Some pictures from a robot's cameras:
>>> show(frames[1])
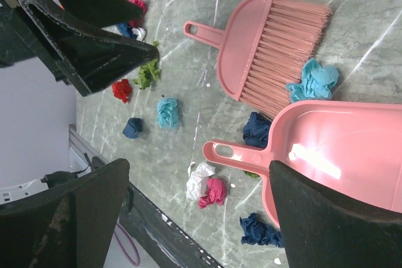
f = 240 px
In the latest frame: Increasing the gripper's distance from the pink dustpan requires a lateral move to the left.
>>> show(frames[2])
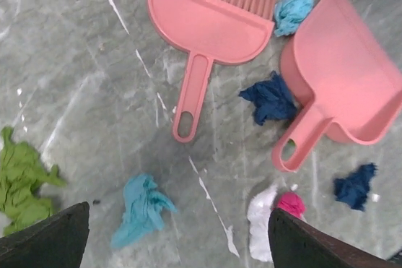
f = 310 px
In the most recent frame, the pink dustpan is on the right.
